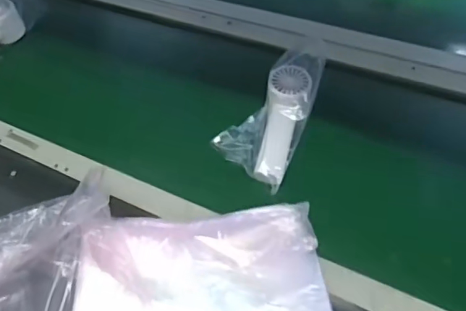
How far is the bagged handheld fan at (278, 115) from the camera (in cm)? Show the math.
Opposite edges: (321, 43), (230, 162)
Physical size ≈ 19.4 cm
Apparent size = sqrt((321 - 230)^2 + (162 - 43)^2) = 150 px
Focal length ≈ 470 px
Depth = focal length * physical size / apparent size = 470 * 19.4 / 150 = 60.8 cm
